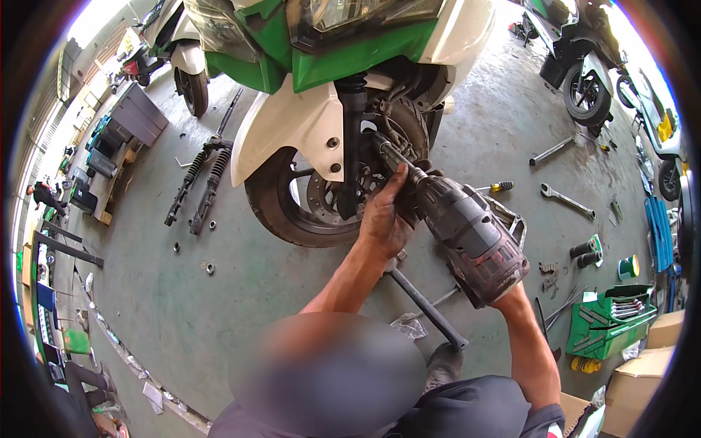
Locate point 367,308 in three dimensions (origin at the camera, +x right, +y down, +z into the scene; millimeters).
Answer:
(40, 233, 622)

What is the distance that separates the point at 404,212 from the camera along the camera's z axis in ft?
1.064

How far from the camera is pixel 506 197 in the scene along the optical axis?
0.659 metres

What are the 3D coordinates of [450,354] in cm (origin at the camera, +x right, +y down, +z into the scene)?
(26.9, 35.1, 50.9)

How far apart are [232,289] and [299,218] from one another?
0.413 m

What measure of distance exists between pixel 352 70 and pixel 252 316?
0.727 metres

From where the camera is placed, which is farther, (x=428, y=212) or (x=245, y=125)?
(x=245, y=125)

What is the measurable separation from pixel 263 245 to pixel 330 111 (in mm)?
556

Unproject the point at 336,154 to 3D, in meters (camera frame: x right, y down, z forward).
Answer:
(-0.026, -0.116, 0.340)

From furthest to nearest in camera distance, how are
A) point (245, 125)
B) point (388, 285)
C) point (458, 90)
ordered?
point (458, 90)
point (388, 285)
point (245, 125)

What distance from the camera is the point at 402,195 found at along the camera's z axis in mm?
332

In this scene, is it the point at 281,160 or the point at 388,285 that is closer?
the point at 281,160

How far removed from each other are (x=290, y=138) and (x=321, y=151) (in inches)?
2.11

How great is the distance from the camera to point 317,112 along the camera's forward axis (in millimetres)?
282

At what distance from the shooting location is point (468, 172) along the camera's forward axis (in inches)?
28.18

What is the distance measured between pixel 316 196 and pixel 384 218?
0.212 m

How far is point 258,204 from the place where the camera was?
0.421m

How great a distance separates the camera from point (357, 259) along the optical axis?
0.302 m

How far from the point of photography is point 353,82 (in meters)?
0.275

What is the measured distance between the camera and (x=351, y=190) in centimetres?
42.5

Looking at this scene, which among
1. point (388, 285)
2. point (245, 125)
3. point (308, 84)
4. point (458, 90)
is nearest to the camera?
point (308, 84)

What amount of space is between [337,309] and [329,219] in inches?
9.93

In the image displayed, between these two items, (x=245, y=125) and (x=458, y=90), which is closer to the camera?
(x=245, y=125)
